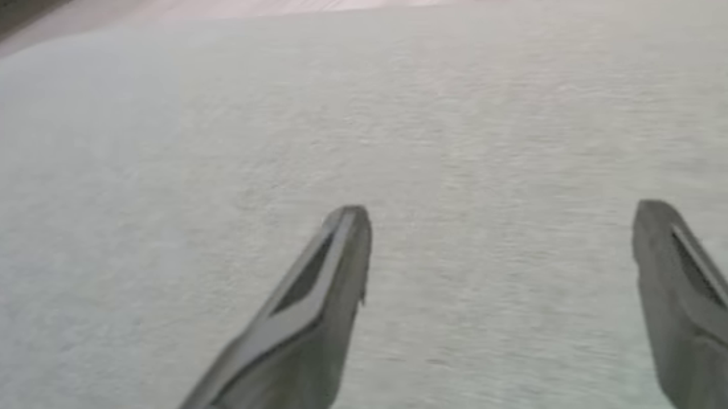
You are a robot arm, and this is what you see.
1. Give the depth of the spot at column 65, row 111 relative to the camera. Use mm. No need to be exact. Format: JSON
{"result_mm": 408}
2. If you stretched a string from the spot at column 275, row 330 straight to the spot at column 377, row 322, how long would it be? Use mm. No need to be exact. Format: JSON
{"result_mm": 111}
3. Quick one: the spot at column 377, row 322 or the spot at column 275, row 330, which is farther out from the camera? Format: JSON
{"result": "spot at column 377, row 322"}
4. Estimate depth: the spot at column 561, row 56. Use mm. No need to be exact. Format: JSON
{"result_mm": 284}
5. Using depth, how far is the spot at column 561, row 56 from the spot at column 110, row 171? Use mm. No need to be exact. Format: JSON
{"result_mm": 214}
6. I'd like the distance from the camera to the spot at column 110, row 171. Use mm. No need to be exact. Format: JSON
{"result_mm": 327}
